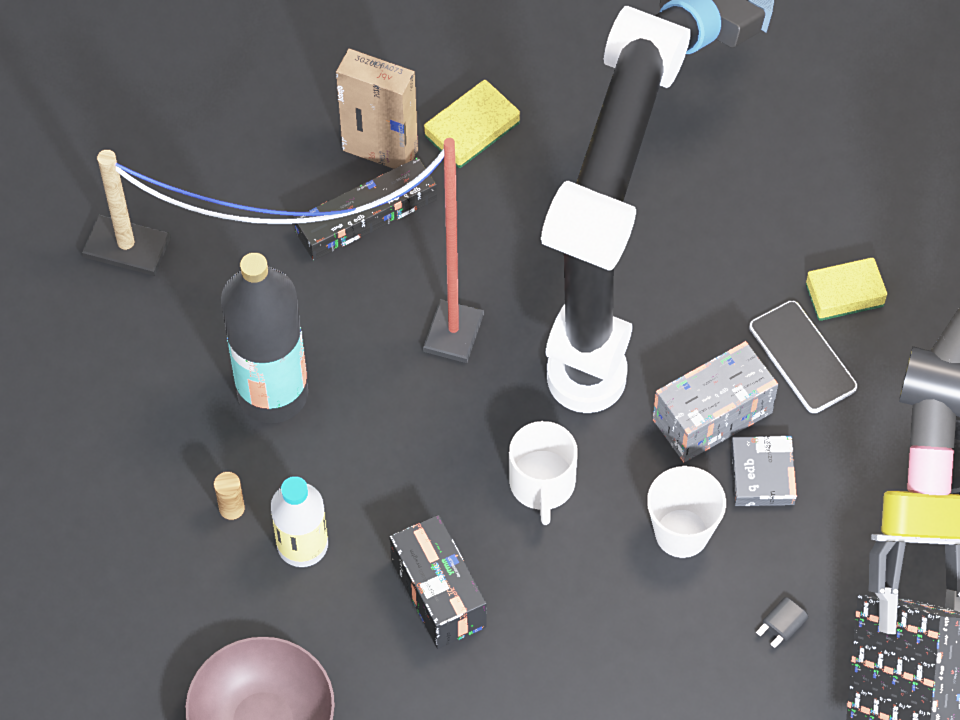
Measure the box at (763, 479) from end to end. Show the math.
Actual size ≈ 8.5 cm
Edge pixels: (762, 437), (764, 505)
Size in pixels = √((764 - 762)² + (505 - 437)²) = 68 px
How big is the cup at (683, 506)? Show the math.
Actual size ≈ 10.2 cm
Edge pixels: (660, 545), (704, 472)
Size in pixels = √((704 - 660)² + (545 - 472)²) = 85 px
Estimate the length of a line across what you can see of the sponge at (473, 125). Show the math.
Actual size ≈ 7.5 cm
Edge pixels: (455, 101), (488, 145)
Size in pixels = √((488 - 455)² + (145 - 101)²) = 55 px
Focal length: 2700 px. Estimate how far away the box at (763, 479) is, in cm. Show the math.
Depth = focal length × actual size / size in pixels = 2700 × 8.5 / 68 = 337.5 cm
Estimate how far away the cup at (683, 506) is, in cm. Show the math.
Depth = focal length × actual size / size in pixels = 2700 × 10.2 / 85 = 324.0 cm
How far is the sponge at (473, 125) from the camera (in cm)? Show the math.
Depth = focal length × actual size / size in pixels = 2700 × 7.5 / 55 = 368.2 cm
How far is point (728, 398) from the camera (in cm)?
324.4
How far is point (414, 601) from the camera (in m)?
3.187
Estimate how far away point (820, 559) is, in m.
3.227
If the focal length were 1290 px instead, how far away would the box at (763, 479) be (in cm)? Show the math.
Depth = focal length × actual size / size in pixels = 1290 × 8.5 / 68 = 161.2 cm
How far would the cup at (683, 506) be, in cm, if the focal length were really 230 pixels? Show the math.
Depth = focal length × actual size / size in pixels = 230 × 10.2 / 85 = 27.6 cm
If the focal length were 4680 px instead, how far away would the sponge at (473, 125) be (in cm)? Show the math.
Depth = focal length × actual size / size in pixels = 4680 × 7.5 / 55 = 638.2 cm
